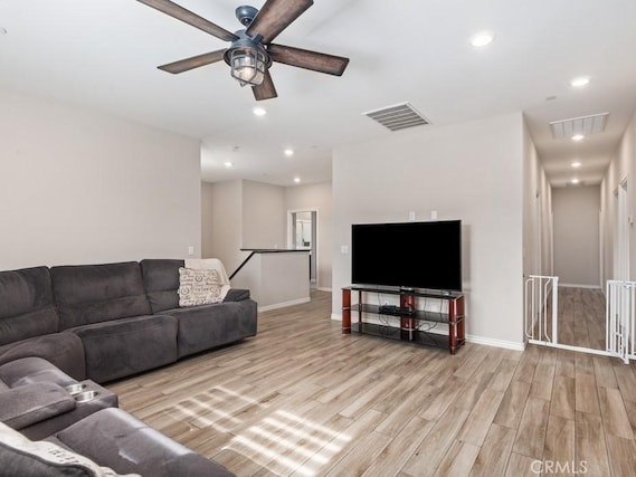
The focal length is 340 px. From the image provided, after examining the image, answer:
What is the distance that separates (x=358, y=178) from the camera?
517 centimetres

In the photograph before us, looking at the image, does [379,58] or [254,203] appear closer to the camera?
[379,58]

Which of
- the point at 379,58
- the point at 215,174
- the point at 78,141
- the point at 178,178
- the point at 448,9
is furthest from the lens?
the point at 215,174

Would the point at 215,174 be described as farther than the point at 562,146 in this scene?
Yes

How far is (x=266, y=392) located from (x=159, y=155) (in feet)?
11.1

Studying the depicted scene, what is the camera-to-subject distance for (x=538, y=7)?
216cm

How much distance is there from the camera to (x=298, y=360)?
3.62 metres

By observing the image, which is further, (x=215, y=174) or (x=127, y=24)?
(x=215, y=174)

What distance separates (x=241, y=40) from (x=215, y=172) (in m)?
5.66

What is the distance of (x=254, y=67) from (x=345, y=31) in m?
0.80

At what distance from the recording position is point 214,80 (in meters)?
3.21

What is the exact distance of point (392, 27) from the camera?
7.85 feet

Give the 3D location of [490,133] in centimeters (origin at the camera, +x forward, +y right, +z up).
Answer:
(409, 208, 127)

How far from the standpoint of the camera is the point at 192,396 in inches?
110

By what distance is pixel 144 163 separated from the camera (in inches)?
174

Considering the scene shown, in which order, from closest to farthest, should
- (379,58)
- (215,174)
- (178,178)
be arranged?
1. (379,58)
2. (178,178)
3. (215,174)

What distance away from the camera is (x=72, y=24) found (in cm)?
241

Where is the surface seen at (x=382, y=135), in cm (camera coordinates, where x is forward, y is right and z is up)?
(480, 92, 145)

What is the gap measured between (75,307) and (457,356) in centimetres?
391

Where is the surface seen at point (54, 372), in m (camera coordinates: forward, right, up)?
(2.11, -1.61, -0.82)

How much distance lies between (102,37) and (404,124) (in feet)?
10.6

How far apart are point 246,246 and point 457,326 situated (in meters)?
5.49

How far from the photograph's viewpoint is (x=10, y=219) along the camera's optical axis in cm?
338
